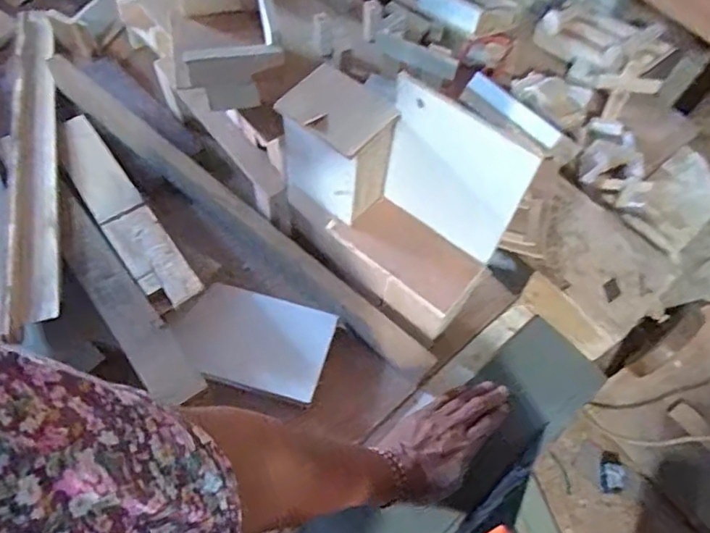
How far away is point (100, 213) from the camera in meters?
0.56

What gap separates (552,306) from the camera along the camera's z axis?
0.57m

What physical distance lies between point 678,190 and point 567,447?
773 millimetres

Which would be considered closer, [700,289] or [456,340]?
[456,340]

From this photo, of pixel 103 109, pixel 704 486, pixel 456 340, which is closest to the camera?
pixel 456 340

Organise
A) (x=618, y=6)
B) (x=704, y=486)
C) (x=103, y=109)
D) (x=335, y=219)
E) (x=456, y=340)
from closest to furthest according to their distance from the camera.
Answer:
1. (x=335, y=219)
2. (x=456, y=340)
3. (x=103, y=109)
4. (x=618, y=6)
5. (x=704, y=486)

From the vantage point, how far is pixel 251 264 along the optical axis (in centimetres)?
60.1

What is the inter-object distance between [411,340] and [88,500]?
1.278ft

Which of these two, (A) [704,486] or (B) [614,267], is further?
(A) [704,486]

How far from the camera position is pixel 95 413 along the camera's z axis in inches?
8.03

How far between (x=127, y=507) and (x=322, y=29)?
589 mm

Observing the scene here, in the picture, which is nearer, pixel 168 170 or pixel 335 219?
pixel 335 219

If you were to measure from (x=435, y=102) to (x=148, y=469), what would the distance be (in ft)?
1.01

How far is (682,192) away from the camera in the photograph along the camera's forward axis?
0.69 metres

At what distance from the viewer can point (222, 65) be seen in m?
0.46

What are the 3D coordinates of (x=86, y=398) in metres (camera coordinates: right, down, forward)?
(-0.102, 0.050, 0.204)

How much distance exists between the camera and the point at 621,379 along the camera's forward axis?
1.26 meters

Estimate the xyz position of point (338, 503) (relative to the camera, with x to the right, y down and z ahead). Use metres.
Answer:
(-0.012, 0.179, 0.406)

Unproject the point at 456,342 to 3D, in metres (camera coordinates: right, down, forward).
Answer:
(0.111, 0.082, 0.585)

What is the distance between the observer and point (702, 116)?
2.838 feet

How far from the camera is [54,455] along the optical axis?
0.579 feet

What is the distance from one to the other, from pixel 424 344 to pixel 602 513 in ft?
3.15

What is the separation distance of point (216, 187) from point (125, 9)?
0.33 metres
